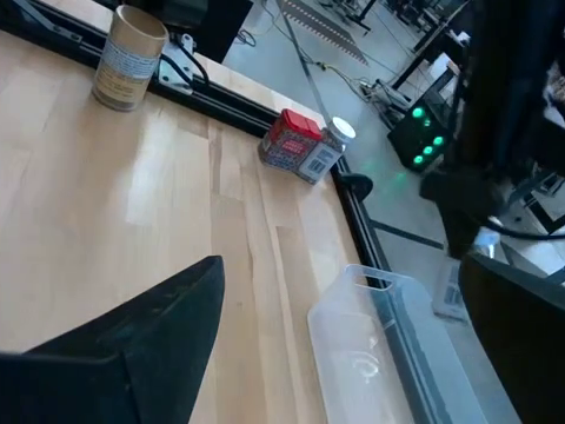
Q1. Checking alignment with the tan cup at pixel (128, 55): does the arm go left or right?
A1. I'm going with left.

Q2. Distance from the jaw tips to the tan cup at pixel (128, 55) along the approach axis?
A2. 37.4 centimeters from the fingertips.

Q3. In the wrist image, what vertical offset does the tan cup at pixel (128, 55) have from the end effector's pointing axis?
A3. Target offset 7.2 centimeters up.

